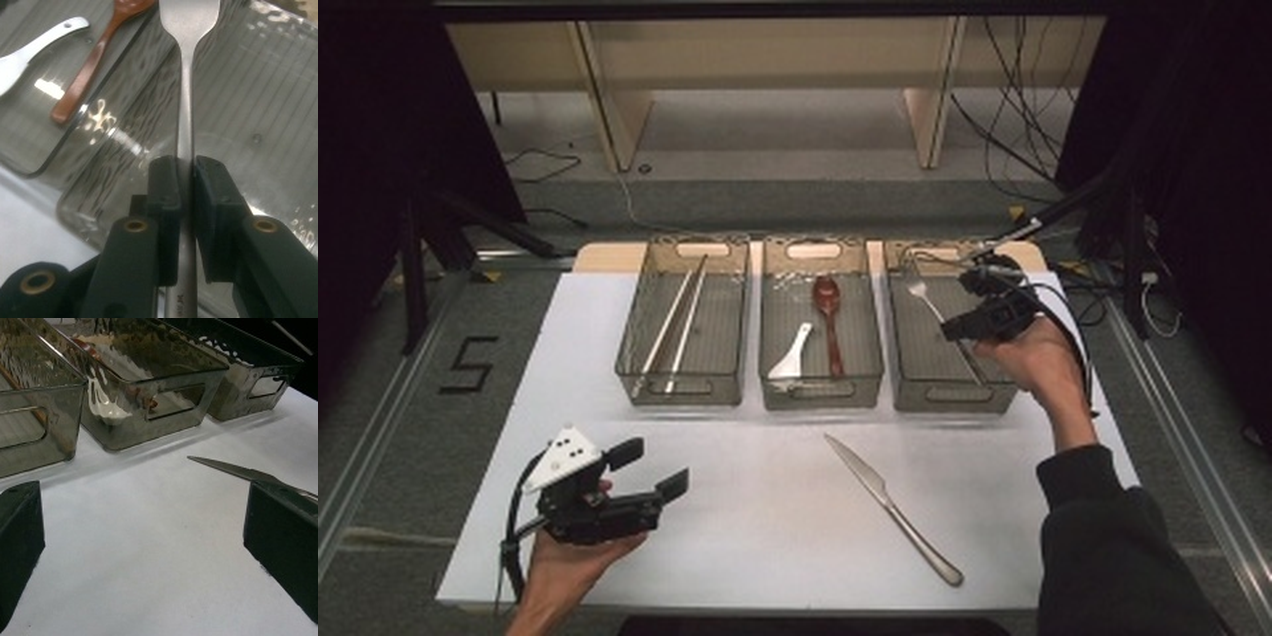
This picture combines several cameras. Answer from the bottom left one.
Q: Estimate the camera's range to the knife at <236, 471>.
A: That's 32.1 centimeters.
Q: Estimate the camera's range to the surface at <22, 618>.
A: That's 15.2 centimeters.
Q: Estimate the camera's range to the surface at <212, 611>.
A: That's 19.4 centimeters.
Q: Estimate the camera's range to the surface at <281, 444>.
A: That's 40.0 centimeters.
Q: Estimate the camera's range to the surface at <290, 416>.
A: That's 48.0 centimeters.
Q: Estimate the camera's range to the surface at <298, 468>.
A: That's 36.6 centimeters.
